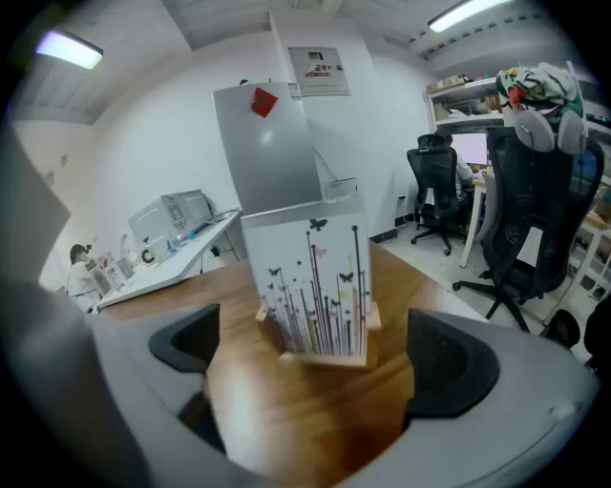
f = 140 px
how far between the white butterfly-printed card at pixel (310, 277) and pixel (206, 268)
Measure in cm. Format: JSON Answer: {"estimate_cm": 142.6}
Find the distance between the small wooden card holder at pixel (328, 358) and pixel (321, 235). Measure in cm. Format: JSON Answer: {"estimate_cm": 11.2}
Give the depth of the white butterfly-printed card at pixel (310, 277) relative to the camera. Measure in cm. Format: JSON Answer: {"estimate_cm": 9.3}
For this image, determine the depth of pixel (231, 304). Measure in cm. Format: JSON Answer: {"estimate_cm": 22.4}
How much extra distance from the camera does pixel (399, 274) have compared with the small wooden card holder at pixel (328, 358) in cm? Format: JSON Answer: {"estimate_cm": 9.9}
